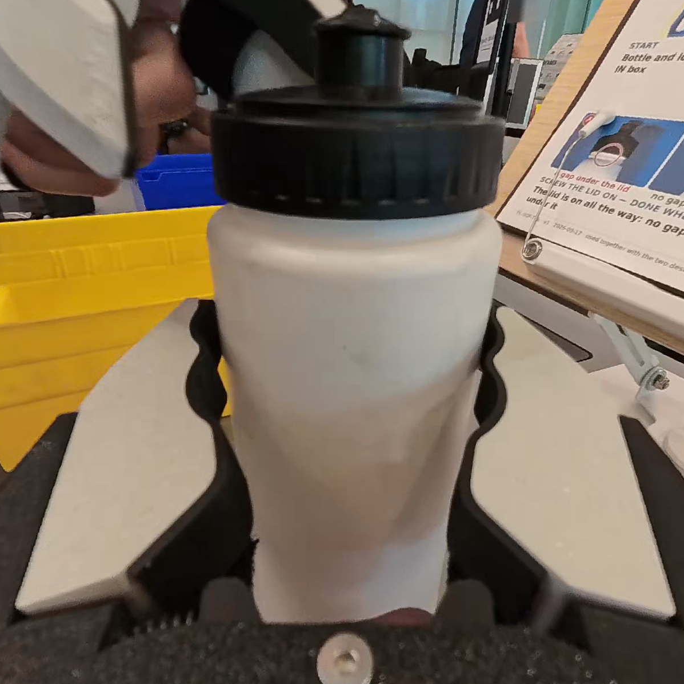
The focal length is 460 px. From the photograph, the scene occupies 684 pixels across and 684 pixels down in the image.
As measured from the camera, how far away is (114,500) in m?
0.071

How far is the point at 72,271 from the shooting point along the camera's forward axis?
418 mm

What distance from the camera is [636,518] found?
0.068 meters

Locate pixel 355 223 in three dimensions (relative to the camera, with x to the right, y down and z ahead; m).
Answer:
(0.003, -0.022, 0.085)

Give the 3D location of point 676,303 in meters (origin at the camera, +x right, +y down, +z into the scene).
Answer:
(0.142, -0.016, 0.193)

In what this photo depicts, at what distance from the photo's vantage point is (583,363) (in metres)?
0.410

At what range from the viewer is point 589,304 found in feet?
0.793

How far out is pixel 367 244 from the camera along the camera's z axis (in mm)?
86

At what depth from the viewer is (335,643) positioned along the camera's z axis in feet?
0.167

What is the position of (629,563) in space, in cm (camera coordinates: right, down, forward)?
(3.9, 3.0, 6.2)

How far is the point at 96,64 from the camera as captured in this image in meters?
0.072

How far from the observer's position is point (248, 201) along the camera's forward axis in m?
0.088

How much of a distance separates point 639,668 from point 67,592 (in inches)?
2.74
